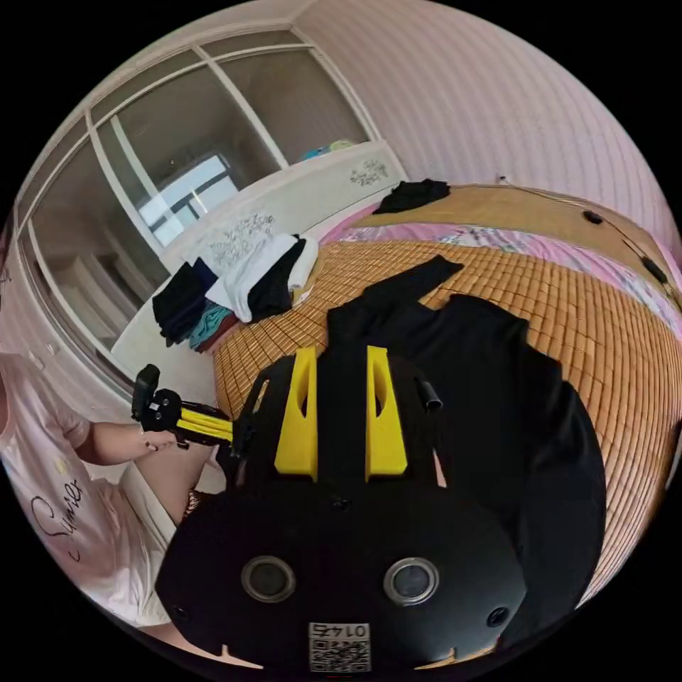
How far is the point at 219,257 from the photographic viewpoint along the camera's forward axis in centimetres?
106.4

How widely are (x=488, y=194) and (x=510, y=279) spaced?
1107mm

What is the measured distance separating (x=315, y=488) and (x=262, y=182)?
1.577 metres

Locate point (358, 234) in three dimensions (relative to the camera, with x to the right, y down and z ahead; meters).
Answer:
(0.101, -0.700, 1.119)

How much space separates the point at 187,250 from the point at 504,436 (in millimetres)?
1597

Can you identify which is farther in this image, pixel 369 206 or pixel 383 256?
pixel 369 206

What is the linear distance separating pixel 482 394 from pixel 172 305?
1163 mm

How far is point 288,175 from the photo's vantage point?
3.446 ft

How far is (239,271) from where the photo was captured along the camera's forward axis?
2.423 feet

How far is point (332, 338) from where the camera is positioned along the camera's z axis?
50.6 cm

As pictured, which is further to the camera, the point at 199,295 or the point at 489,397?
the point at 199,295

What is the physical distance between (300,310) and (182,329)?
62.6 cm

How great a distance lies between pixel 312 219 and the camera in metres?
1.272

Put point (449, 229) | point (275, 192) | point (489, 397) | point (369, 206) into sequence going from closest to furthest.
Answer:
point (489, 397) → point (449, 229) → point (275, 192) → point (369, 206)

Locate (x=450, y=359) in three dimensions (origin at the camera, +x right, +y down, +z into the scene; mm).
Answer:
(206, 25, 343)

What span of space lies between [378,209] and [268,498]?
1678 mm

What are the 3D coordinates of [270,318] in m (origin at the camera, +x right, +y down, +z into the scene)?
(-0.303, -0.118, 0.798)

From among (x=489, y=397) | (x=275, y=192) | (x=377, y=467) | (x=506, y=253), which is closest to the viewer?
(x=377, y=467)

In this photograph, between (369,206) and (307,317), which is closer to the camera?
(307,317)

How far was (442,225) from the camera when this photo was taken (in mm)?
766

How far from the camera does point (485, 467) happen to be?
20.3 centimetres

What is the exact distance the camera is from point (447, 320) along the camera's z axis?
1.297 feet

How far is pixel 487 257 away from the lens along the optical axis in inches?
19.04
